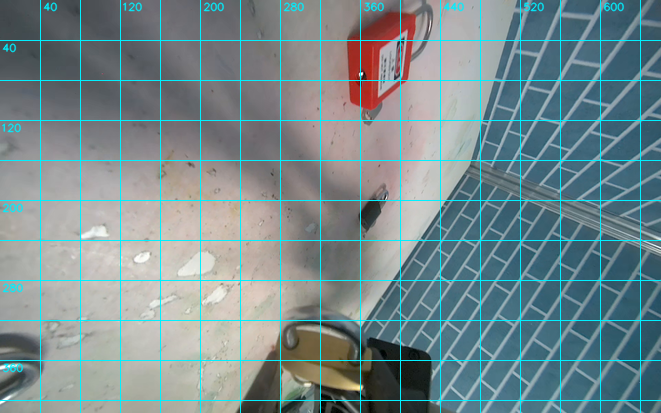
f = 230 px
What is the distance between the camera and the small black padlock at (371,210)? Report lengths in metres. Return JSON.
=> {"estimate_m": 0.280}
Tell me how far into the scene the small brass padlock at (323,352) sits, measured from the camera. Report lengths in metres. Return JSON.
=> {"estimate_m": 0.093}
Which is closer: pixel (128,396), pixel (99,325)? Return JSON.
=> {"estimate": "pixel (99,325)"}
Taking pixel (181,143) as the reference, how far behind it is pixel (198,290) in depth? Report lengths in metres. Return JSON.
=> {"estimate_m": 0.049}
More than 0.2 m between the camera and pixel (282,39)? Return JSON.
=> {"estimate": false}
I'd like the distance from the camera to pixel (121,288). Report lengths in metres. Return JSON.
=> {"estimate_m": 0.118}
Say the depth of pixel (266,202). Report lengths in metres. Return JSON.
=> {"estimate_m": 0.162}
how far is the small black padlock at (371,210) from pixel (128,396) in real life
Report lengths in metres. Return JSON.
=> {"estimate_m": 0.259}
